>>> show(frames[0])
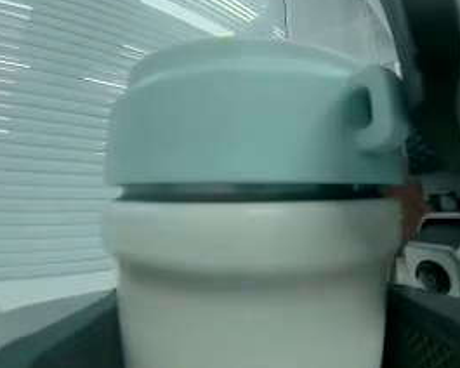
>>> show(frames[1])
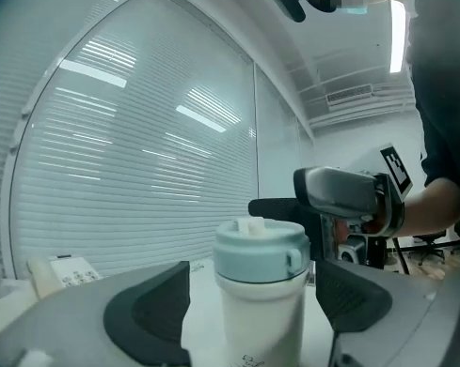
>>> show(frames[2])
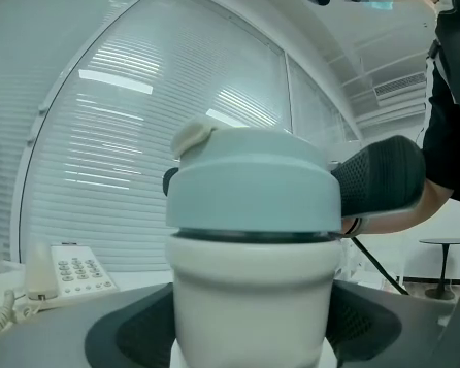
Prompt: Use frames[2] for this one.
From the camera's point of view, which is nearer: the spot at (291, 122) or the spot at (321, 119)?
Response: The spot at (291, 122).

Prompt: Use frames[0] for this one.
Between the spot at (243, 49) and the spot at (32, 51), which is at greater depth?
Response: The spot at (32, 51).

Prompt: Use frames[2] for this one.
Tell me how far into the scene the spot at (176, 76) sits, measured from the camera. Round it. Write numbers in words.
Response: Sixty centimetres.

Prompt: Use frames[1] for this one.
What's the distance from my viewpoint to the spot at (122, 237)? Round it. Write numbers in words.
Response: Thirty-nine centimetres.

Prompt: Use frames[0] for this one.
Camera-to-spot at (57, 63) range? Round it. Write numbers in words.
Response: Forty-two centimetres.

